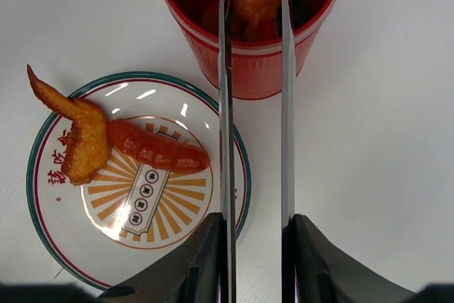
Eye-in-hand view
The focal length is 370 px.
> Would the test x < width / 2 evaluate to true for the red sausage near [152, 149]?
yes
> Where would the red sausage land, bottom or top, once the image is given a quarter-turn counterclockwise?
bottom
